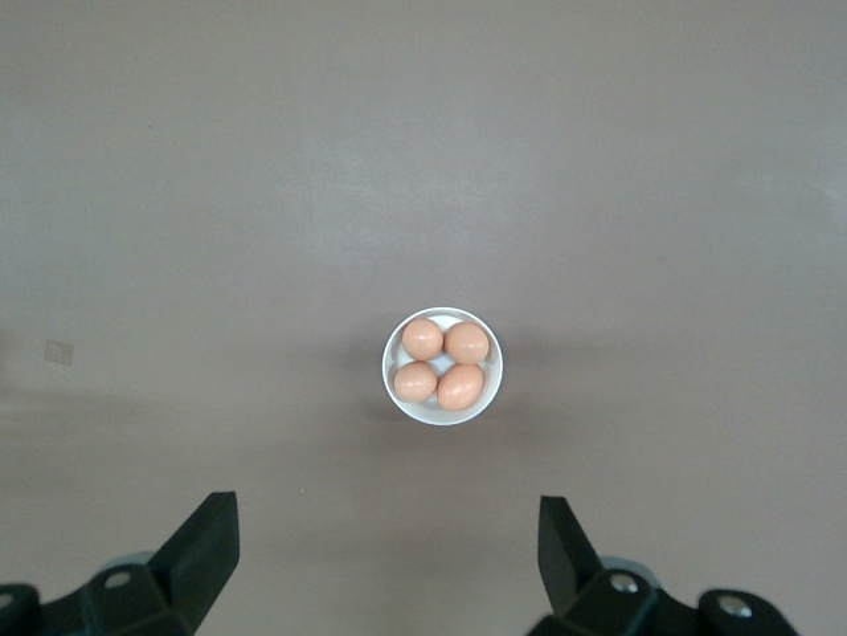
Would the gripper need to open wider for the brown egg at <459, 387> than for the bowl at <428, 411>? no
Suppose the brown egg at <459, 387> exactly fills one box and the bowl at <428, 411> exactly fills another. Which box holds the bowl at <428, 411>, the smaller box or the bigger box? the bigger box
